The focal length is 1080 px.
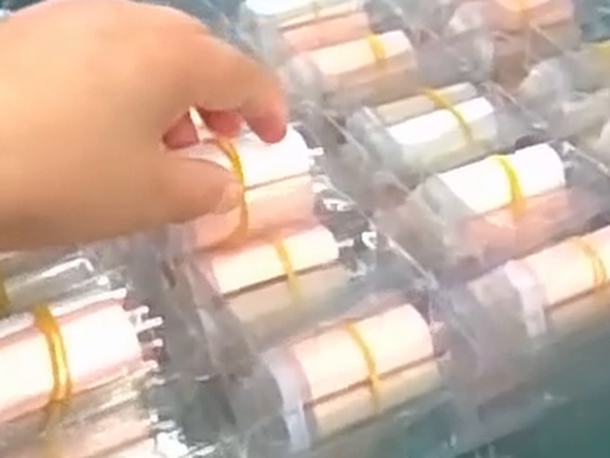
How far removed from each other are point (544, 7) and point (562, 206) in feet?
0.440

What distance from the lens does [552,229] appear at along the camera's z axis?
44.9 cm

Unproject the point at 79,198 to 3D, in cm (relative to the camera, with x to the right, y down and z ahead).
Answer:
(-6.2, -0.8, 30.1)

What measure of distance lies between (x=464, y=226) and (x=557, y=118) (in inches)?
3.60

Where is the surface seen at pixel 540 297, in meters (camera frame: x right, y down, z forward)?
(0.086, 0.025, 0.393)

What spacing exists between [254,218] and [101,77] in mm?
109

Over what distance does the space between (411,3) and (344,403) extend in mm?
268

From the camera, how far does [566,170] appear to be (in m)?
0.452

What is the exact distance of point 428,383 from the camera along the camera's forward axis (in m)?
0.384

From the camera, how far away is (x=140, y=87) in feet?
1.006

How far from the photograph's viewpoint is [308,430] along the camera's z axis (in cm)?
36.2

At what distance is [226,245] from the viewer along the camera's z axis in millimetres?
395

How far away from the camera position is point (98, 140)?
30.1cm

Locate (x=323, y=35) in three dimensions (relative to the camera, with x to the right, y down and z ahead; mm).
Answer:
(10, -95, 535)

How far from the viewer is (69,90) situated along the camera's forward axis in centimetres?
29.6

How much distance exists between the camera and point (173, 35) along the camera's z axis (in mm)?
318

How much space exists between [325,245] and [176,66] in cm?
11.6

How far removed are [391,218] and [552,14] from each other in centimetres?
15.9
